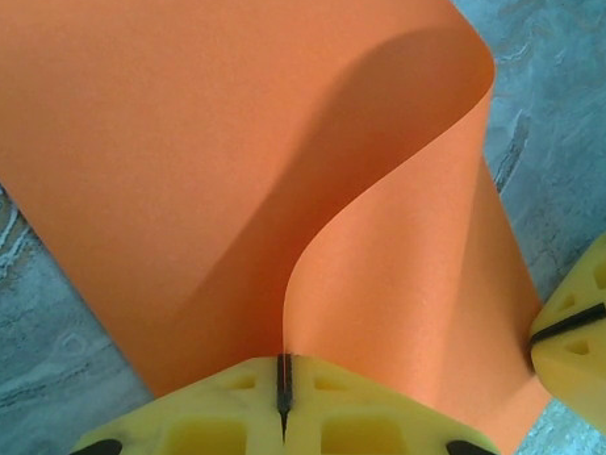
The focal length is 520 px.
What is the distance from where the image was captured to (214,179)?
3.57 inches

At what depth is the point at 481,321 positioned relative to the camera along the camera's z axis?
0.135 metres

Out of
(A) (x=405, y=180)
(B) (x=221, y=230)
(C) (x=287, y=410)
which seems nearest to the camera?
(C) (x=287, y=410)

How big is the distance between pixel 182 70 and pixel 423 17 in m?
0.061

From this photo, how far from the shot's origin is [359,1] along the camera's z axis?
10.6 cm

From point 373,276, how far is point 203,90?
0.053 meters

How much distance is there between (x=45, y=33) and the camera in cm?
7.3

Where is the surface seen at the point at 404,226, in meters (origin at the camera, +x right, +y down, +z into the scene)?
(0.022, 0.000, 0.115)

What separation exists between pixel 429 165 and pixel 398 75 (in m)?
0.021

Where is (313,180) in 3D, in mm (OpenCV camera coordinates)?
(2, -9, 103)

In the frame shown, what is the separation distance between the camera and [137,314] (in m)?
0.085

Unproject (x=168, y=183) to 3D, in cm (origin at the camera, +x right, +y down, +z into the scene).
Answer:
(-2.3, -0.7, 8.6)

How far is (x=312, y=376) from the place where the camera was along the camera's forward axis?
8.2 cm

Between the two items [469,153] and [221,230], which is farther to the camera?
[469,153]

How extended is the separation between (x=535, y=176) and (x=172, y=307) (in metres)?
0.106

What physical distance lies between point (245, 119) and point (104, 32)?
0.028 metres

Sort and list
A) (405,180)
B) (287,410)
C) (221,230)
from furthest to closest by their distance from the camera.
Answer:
(405,180), (221,230), (287,410)

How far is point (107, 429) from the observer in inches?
2.58

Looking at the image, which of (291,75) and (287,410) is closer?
(287,410)

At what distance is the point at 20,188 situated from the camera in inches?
2.89

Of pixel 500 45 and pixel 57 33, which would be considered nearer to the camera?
pixel 57 33

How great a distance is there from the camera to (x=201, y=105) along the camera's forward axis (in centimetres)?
8.8

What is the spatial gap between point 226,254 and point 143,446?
38 mm
